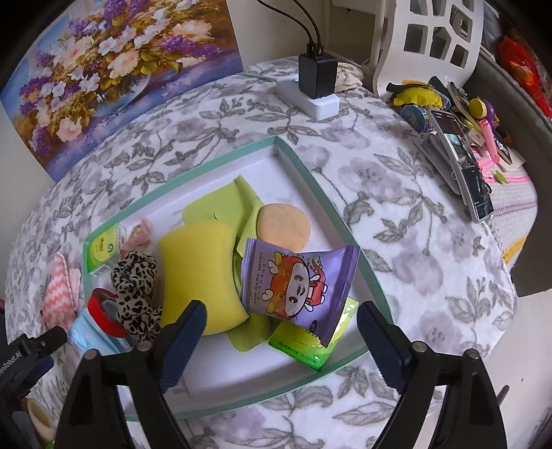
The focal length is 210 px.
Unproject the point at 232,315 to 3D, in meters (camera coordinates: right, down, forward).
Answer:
(-0.036, 0.055, 0.153)

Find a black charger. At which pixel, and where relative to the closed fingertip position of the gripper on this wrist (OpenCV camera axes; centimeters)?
(316, 88), offset (4.9, -24.9, 10.3)

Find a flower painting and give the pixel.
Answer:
[104,69]

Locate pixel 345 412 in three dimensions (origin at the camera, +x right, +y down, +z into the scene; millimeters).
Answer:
(59, 152, 139)

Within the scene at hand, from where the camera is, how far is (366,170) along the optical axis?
232 mm

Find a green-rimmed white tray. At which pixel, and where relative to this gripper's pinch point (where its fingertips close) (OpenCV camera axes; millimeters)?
(297, 163), offset (18, -120, 82)

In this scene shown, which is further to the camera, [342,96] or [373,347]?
[342,96]

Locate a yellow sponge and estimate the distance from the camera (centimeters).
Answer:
[200,273], 16.3 centimeters

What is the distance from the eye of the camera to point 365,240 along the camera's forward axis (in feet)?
0.656

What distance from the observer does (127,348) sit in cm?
15.5

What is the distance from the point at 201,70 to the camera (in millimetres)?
327

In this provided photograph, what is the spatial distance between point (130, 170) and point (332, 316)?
35.7cm

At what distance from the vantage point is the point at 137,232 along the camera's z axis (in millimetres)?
196

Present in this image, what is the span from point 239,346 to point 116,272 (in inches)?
5.25

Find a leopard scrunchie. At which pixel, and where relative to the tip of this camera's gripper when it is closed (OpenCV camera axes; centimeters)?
[135, 294], offset (-12.3, 0.6, 1.6)

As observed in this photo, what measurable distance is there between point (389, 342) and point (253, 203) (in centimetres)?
16.6

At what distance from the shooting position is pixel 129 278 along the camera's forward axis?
0.147 m

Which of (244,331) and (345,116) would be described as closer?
(244,331)

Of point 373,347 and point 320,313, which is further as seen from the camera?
point 320,313

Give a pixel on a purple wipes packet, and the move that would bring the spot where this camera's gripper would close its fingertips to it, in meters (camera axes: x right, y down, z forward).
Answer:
(297, 280), offset (0.010, -0.014, -0.002)

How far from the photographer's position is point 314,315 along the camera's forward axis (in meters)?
0.119

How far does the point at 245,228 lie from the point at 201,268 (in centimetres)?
5.3

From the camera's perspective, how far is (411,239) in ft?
0.640
